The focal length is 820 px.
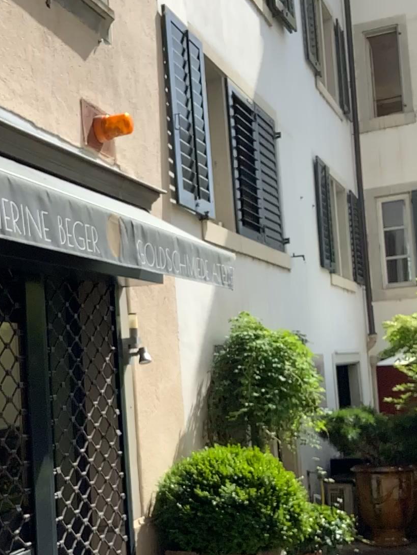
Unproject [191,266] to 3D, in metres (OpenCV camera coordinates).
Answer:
(-0.08, -0.05, 3.88)

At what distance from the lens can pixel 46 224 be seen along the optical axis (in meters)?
2.66

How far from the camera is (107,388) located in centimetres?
458

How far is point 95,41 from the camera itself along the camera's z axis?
4694 mm

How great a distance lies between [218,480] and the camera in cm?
472

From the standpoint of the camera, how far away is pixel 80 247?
9.52 ft

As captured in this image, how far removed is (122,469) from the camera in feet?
15.2

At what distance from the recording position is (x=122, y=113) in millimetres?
4756

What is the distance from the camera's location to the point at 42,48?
4126 mm

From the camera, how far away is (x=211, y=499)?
4.51 m
